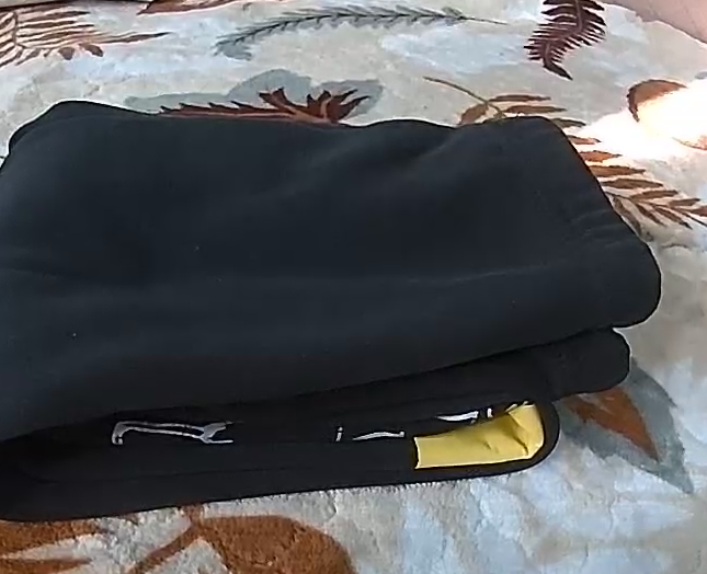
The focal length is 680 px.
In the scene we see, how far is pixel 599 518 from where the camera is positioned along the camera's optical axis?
187 millimetres

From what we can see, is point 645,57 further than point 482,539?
Yes

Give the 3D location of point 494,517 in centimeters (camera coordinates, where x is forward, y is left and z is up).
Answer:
(18.4, -4.2, -6.5)

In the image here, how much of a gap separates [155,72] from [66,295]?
0.288 m

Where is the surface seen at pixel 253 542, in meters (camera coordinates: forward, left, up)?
(0.168, 0.026, -0.067)

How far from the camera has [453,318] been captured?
172mm

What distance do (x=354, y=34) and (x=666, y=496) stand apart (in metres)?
0.394

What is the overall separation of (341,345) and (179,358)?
3.9 cm

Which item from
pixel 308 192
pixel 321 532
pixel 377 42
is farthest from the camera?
pixel 377 42

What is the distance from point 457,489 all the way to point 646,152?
29.3 cm

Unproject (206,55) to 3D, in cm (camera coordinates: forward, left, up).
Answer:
(43.6, 9.3, 16.2)

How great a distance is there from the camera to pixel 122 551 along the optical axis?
0.159 metres

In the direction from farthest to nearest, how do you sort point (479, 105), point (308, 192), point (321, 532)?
point (479, 105) > point (308, 192) > point (321, 532)

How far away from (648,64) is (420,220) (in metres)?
0.448

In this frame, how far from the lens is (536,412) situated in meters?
0.191

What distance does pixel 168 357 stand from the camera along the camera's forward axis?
0.492 feet

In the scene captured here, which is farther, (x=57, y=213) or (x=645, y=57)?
(x=645, y=57)

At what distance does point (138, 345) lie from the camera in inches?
5.94

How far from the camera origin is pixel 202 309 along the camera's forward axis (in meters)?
0.170

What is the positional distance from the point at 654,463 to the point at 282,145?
0.534 ft

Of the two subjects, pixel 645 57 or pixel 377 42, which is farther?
pixel 645 57

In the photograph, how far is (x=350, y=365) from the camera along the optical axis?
0.160 metres

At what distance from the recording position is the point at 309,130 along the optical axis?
23.2cm
